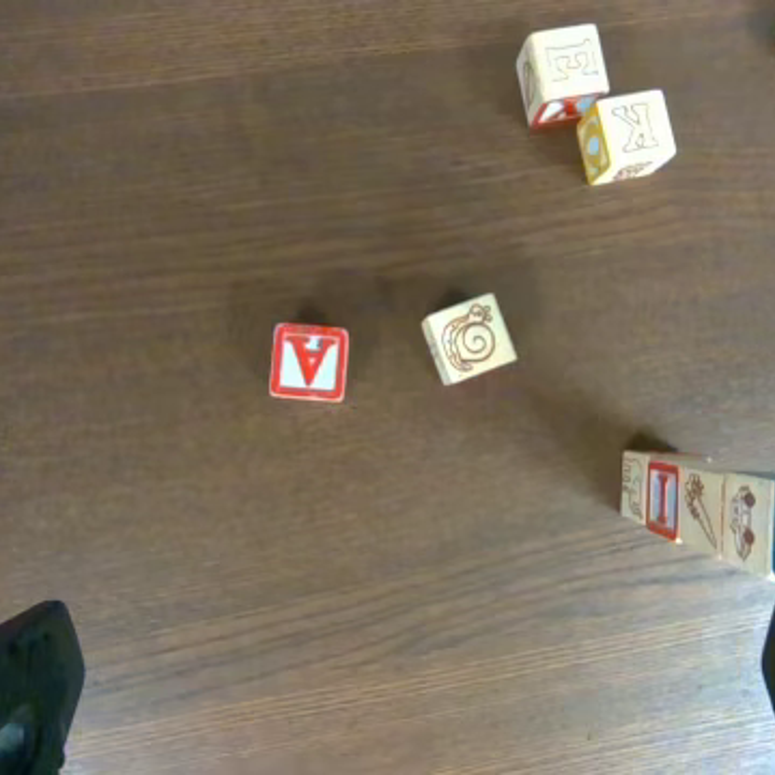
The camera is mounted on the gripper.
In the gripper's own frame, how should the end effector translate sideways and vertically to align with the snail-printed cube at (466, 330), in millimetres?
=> Right: 17 millimetres; down: 35 millimetres.
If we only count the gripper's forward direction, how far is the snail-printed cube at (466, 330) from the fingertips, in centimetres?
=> Roughly 20.4 centimetres.
